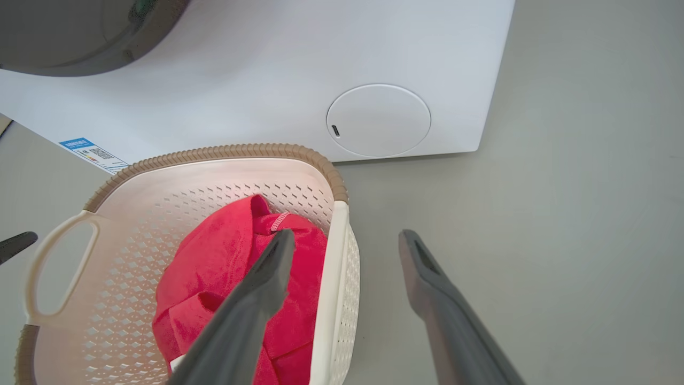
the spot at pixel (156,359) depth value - 0.277 metres
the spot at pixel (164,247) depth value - 0.320 metres
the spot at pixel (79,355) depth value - 0.230 metres
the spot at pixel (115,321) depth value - 0.266 metres
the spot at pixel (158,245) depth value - 0.315 metres
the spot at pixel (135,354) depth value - 0.267 metres
